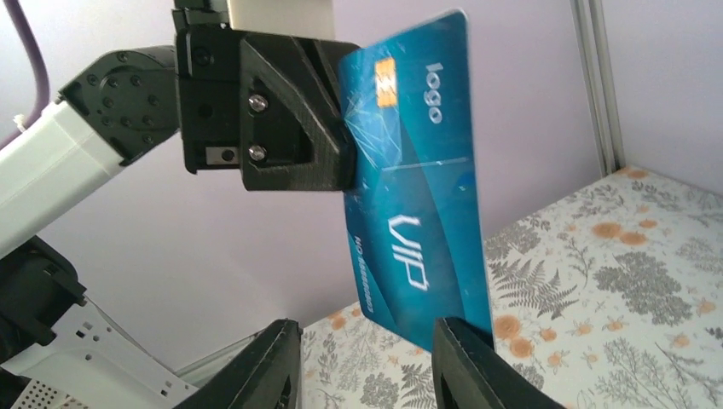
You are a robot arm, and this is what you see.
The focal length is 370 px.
Tell me the distance from the viewpoint to pixel <279, 261>. A rough figure will do.
Answer:
approx. 705 millimeters
Figure out whether pixel <246, 152> or pixel <33, 152> is nearer the camera.
Answer:
pixel <246, 152>
How distant is pixel <597, 64> from pixel <33, 152>? A rough figure will do.
Answer:
approx. 758 millimeters
